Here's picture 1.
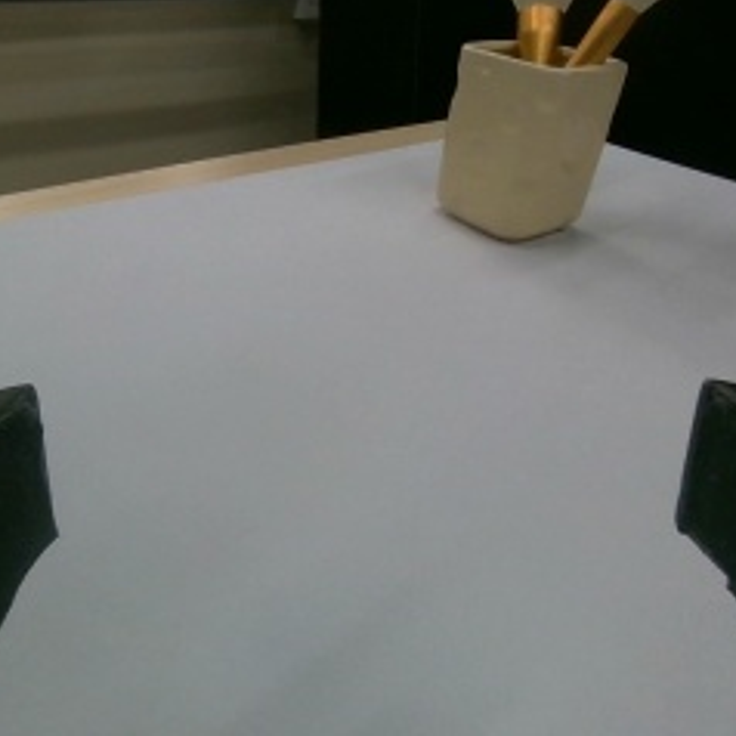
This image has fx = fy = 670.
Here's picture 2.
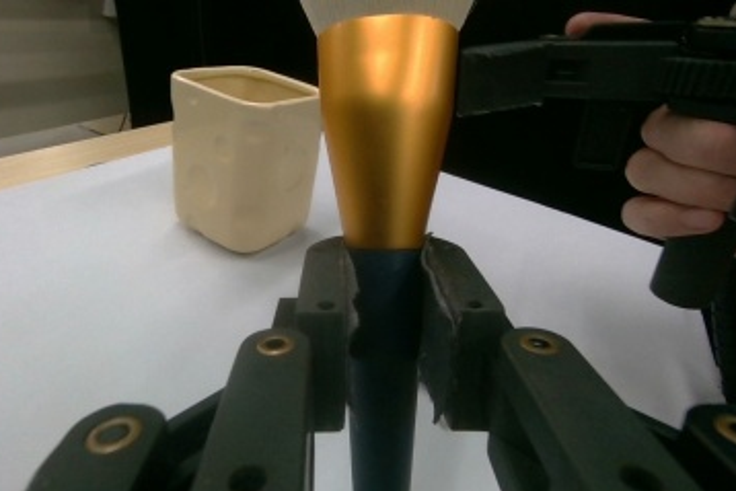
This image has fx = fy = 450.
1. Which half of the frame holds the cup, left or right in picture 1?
right
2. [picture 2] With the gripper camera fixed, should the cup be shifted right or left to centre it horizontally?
right
